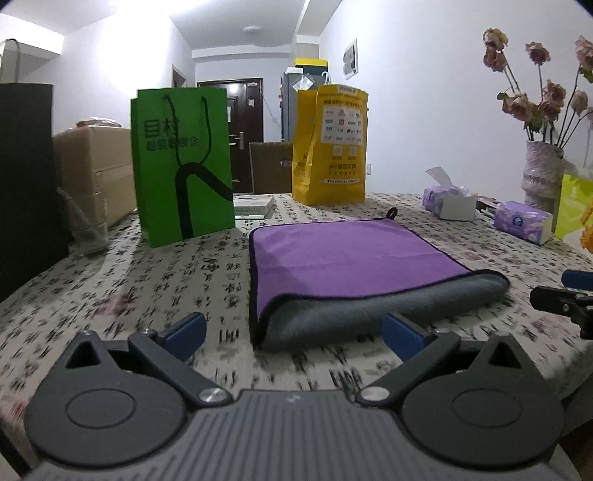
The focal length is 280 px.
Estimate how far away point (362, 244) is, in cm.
43.2
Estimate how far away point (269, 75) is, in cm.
421.4
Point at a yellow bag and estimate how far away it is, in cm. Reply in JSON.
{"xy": [329, 144], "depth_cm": 64.0}
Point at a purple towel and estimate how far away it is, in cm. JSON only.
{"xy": [345, 259], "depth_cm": 37.8}
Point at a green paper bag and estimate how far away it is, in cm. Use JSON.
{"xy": [181, 162], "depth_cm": 42.8}
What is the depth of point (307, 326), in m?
0.22
